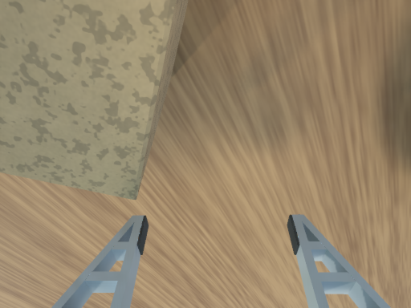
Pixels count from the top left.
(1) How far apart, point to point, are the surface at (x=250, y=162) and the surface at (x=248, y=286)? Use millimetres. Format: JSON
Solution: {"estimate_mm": 150}
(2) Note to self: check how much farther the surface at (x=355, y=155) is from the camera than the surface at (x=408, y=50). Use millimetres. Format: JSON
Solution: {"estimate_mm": 36}
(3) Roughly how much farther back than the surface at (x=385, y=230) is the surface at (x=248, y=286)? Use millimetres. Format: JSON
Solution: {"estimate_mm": 60}
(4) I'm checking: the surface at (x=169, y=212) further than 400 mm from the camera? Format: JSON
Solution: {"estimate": false}
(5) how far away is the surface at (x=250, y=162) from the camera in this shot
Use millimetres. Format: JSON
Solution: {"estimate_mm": 153}
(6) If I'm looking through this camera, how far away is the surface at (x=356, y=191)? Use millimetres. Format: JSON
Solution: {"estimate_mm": 166}
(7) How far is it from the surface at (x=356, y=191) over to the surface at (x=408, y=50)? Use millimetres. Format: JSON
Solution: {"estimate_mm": 85}
